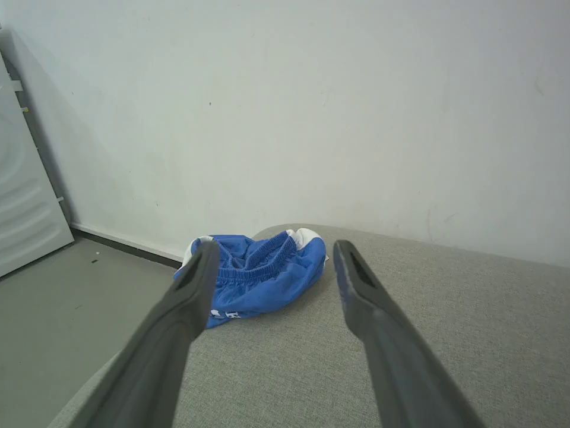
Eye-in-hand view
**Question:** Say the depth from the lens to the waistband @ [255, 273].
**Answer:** About 12.7 in

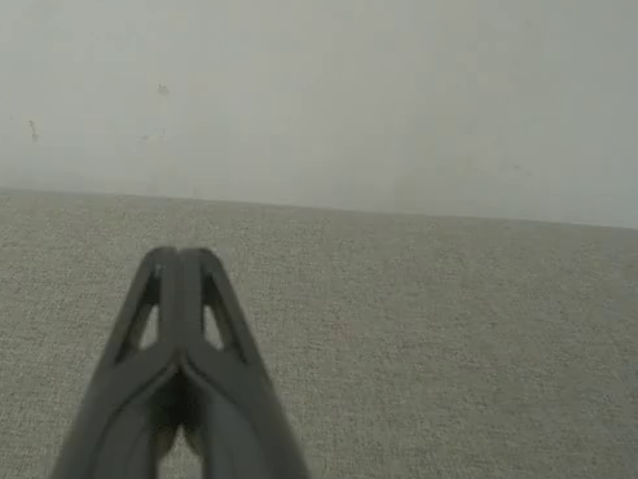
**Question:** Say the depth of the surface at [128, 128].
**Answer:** About 21.9 in

